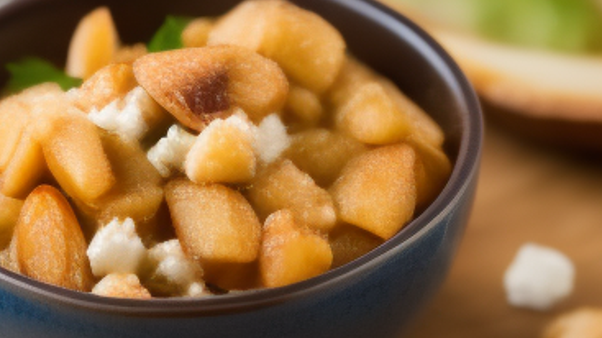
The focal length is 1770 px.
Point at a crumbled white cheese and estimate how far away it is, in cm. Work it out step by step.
Location: (538, 278)
Edge pixels: (506, 291), (573, 263)
Span in pixels = √((573 − 506)² + (291 − 263)²) = 73 px
Actual span ≈ 1.6 cm
Distance from the camera = focal length × actual span / span in pixels = 1770 × 1.6 / 73 = 38.8 cm
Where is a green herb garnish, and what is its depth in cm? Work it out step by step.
Location: (36, 74)
Edge pixels: (9, 74), (81, 79)
Span in pixels = √((81 − 9)² + (79 − 74)²) = 72 px
Actual span ≈ 1.6 cm
Distance from the camera = focal length × actual span / span in pixels = 1770 × 1.6 / 72 = 39.3 cm
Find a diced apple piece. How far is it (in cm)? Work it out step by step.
Location: (212, 84)
Edge pixels: (135, 76), (287, 89)
Span in pixels = √((287 − 135)² + (89 − 76)²) = 153 px
Actual span ≈ 3.0 cm
Distance from the camera = focal length × actual span / span in pixels = 1770 × 3.0 / 153 = 34.7 cm
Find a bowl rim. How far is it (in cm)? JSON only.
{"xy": [191, 302], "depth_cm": 32.2}
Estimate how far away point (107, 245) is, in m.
0.334
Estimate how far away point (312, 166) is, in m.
0.355
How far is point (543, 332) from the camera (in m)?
0.390
